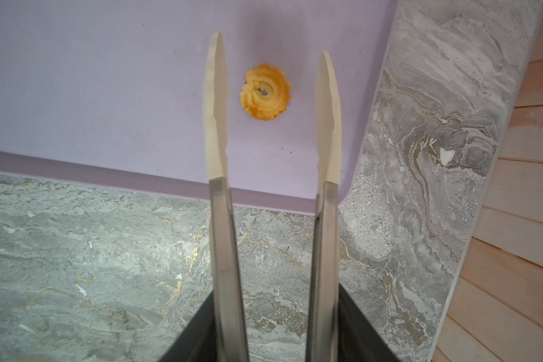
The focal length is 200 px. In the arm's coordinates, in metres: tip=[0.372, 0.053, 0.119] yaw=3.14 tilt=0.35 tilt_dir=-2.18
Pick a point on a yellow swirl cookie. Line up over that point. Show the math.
Yellow swirl cookie: pixel (266, 96)
Spot straight below the gripper: (290, 297)
Offset right in the picture ≈ 0.002 m
Offset up in the picture ≈ 0.098 m
Picture right, in the arm's axes = (cos(yaw), sin(yaw)) = (cos(3.14), sin(3.14)) = (-1.000, 0.002)
Picture up, in the arm's axes = (-sin(yaw), cos(yaw)) = (-0.002, -1.000)
Move = offset right * picture right + offset up * picture up = 0.002 * (-1.000, 0.002) + 0.098 * (-0.002, -1.000) = (-0.002, -0.098) m
New position = tip + move = (0.372, 0.053) + (-0.002, -0.098) = (0.370, -0.045) m
Length of the move = sqrt((-0.002)^2 + (-0.098)^2) = 0.098 m
Lined up before moving (within 0.02 m)? 0.098 >= 0.02, so no
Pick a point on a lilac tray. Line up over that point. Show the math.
Lilac tray: pixel (102, 65)
Spot straight below the gripper: (290, 297)
Offset right in the picture ≈ -0.115 m
Offset up in the picture ≈ 0.116 m
Picture right, in the arm's axes = (cos(yaw), sin(yaw)) = (cos(3.14), sin(3.14)) = (-1.000, 0.002)
Picture up, in the arm's axes = (-sin(yaw), cos(yaw)) = (-0.002, -1.000)
Move = offset right * picture right + offset up * picture up = -0.115 * (-1.000, 0.002) + 0.116 * (-0.002, -1.000) = (0.115, -0.116) m
New position = tip + move = (0.372, 0.053) + (0.115, -0.116) = (0.487, -0.063) m
Length of the move = sqrt(0.115^2 + (-0.116)^2) = 0.163 m
Lined up before moving (within 0.02 m)? 0.163 >= 0.02, so no
